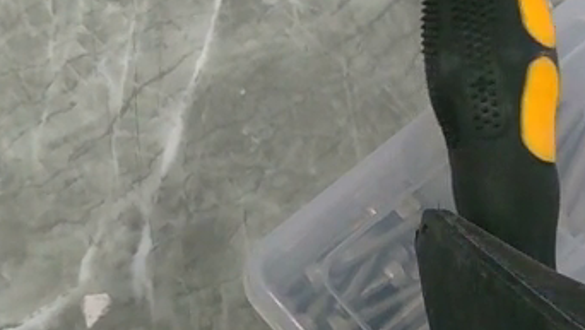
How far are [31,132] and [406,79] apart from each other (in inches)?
4.78

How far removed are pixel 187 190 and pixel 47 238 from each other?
0.043m

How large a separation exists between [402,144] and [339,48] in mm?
44

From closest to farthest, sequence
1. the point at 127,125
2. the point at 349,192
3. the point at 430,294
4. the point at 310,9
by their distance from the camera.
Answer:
1. the point at 430,294
2. the point at 349,192
3. the point at 127,125
4. the point at 310,9

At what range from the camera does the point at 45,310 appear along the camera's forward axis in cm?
20.2

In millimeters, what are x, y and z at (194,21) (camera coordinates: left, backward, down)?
(34, -249, -49)

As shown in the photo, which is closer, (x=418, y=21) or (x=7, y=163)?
(x=7, y=163)

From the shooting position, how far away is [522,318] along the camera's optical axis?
10.0 centimetres

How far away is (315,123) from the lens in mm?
236

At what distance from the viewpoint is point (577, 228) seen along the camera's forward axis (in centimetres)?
20.5

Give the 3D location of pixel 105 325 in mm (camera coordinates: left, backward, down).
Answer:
(52, -202, 44)

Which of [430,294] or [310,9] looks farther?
[310,9]

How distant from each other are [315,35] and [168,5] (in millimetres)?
51

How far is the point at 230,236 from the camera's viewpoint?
0.217 metres

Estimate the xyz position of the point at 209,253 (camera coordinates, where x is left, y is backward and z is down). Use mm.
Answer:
(24, -214, 25)

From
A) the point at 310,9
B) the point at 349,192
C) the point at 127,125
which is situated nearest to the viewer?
the point at 349,192

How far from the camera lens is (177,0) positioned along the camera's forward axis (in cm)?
25.3

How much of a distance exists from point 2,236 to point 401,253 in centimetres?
11.3

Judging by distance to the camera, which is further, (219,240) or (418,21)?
(418,21)

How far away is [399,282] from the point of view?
0.643 ft

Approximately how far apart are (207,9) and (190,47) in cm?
1.7

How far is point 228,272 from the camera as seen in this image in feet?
0.698

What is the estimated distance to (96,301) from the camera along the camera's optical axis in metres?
0.205
